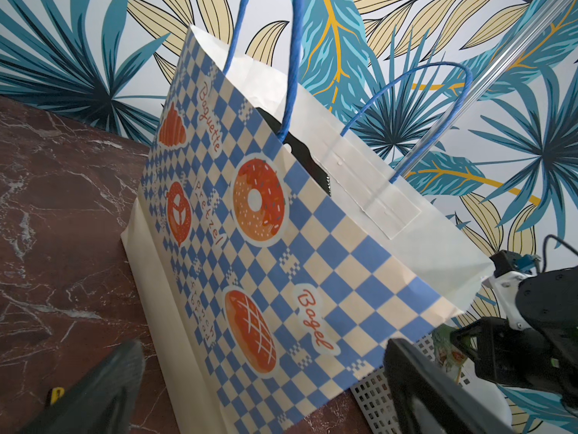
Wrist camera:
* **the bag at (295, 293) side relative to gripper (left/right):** Right.
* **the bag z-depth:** 13 centimetres.
